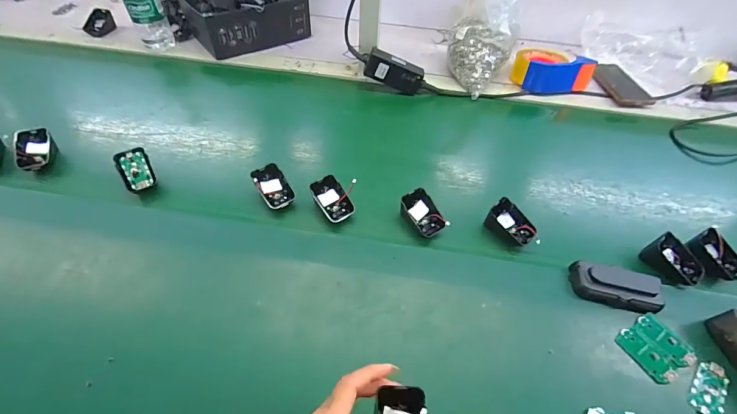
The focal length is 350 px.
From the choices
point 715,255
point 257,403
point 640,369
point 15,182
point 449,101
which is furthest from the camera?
point 449,101

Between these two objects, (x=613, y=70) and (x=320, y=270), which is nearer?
(x=320, y=270)

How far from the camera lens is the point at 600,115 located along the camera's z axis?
0.781 m

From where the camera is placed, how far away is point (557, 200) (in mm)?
578

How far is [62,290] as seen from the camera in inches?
16.49

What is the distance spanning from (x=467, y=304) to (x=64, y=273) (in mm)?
505

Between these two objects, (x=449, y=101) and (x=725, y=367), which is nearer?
(x=725, y=367)

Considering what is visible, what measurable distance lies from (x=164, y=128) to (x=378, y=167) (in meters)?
0.475

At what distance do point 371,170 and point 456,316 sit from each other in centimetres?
53.2

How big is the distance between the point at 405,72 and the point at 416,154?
0.745 feet

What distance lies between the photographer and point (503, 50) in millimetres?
722

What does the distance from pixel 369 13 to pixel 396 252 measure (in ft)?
1.553

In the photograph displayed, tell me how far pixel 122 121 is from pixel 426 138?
62.7cm

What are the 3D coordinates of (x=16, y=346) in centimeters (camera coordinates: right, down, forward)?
(-38.1, 15.1, 37.6)

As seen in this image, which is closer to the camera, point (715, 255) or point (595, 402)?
point (595, 402)

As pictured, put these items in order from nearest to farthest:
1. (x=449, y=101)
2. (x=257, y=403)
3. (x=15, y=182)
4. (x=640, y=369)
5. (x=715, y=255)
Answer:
(x=257, y=403) → (x=640, y=369) → (x=715, y=255) → (x=15, y=182) → (x=449, y=101)

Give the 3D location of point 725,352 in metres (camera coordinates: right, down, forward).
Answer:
(0.429, 0.175, 0.418)

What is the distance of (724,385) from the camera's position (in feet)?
1.308

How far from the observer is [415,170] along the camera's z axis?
88.1 cm

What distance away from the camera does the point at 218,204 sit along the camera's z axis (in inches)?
21.33

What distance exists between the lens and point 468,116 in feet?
2.599

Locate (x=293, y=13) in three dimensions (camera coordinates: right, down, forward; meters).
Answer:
(-0.172, -0.444, 0.796)

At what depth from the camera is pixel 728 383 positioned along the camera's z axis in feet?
1.313
